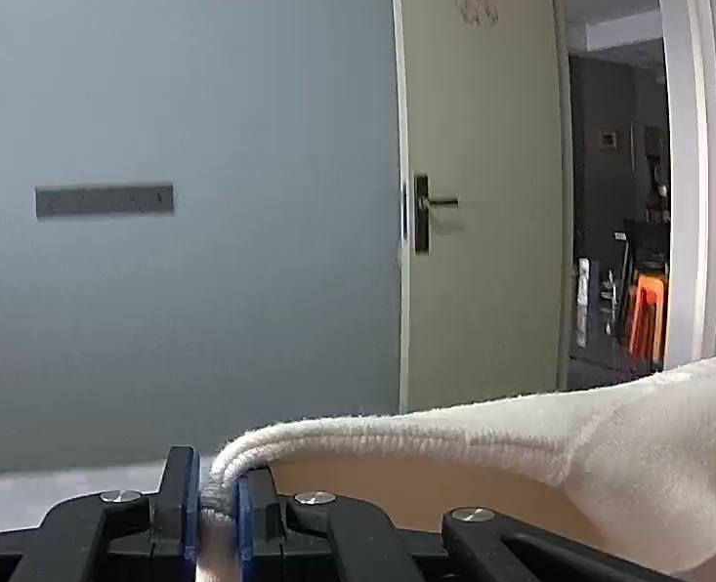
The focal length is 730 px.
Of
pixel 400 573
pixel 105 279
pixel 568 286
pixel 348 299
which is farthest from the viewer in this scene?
pixel 568 286

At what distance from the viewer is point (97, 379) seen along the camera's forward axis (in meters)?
2.039

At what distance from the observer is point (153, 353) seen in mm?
2107

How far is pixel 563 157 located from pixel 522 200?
10.85 inches

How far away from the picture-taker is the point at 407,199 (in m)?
2.340

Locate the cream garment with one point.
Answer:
(558,449)

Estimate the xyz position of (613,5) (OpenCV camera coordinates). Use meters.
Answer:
(1.236, -1.298, 3.076)

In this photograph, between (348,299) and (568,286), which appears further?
(568,286)

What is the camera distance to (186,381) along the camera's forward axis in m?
2.151

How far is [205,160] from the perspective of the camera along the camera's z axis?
2.148 metres

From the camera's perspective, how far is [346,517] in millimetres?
104

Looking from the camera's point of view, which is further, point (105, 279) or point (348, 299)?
point (348, 299)

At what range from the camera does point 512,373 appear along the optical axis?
2.579m

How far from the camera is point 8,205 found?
6.239 ft

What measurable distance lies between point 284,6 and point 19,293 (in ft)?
3.990

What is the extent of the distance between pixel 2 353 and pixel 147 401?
1.500 feet

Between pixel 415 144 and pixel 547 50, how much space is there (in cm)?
71.2

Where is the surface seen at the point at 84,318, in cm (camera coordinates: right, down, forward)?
(-79.1, 8.1, 201.8)
